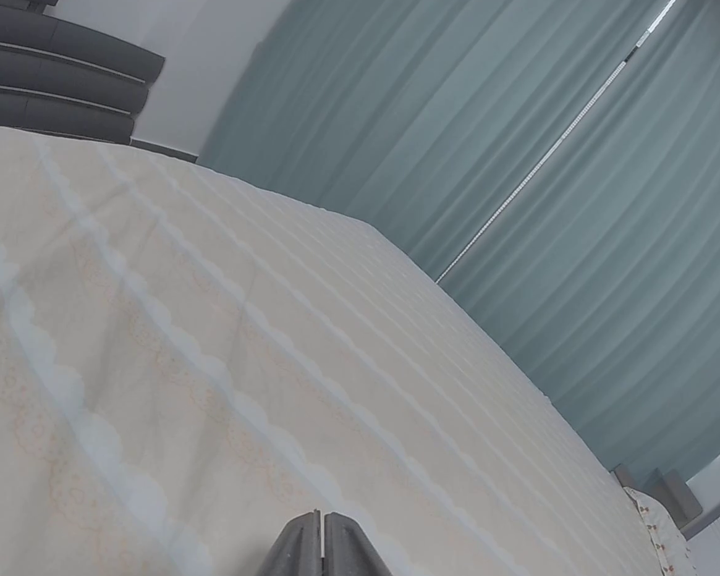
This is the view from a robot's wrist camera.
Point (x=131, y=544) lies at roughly 0.2 ft from the camera.
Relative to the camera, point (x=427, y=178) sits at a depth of 4.8 ft.
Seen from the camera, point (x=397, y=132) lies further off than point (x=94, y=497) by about 4.7 ft.
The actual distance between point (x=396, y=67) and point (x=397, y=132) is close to 1.1 ft.
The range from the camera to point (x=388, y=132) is 4.9 ft.
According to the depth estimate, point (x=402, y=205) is 4.9 ft from the camera.
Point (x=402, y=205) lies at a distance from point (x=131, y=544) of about 5.0 ft.
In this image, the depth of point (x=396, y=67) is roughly 4.8 ft.
